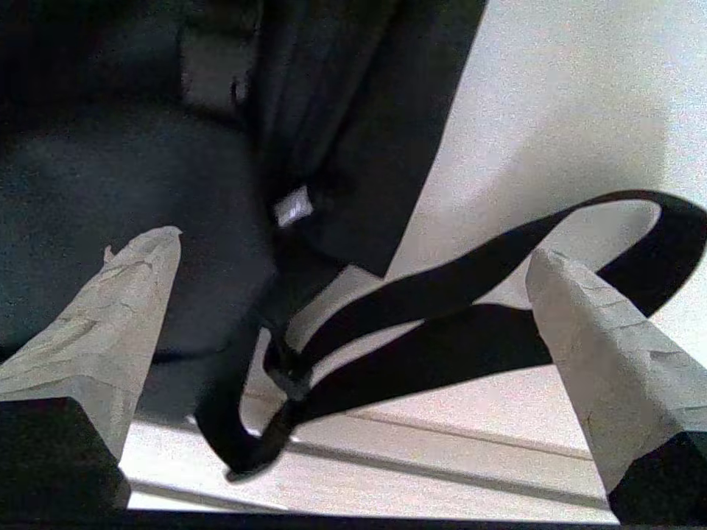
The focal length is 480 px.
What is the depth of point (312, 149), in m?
0.216
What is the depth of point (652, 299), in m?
0.262
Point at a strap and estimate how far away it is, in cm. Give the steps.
Location: (476, 341)
Opposite edges: (431, 269), (479, 376)
Span in pixels = sqrt((479 - 431)**2 + (376 - 269)**2) = 117 px
Physical span ~ 6.7 cm
Depth = focal length * physical span / span in pixels = 480 * 6.7 / 117 = 27.5 cm
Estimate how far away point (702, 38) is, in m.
0.266
